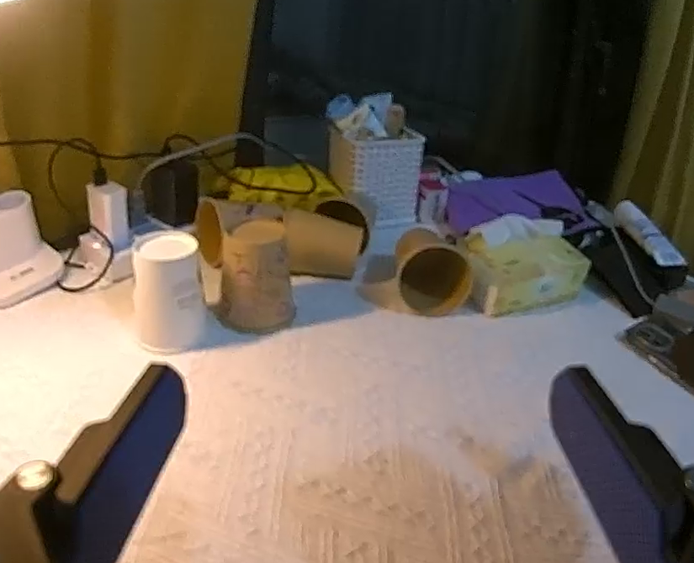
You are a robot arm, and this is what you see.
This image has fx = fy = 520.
sensor-to-point <687, 242> distance (cm):
101.1
point <437, 117> camera distance (cm):
100.2
point <464, 338> camera depth (cm):
45.5
point <211, 270> distance to camera (cm):
51.5
point <661, 74> depth (cm):
90.1
straight-line distance point <543, 390> to point <211, 270> (cm):
33.7
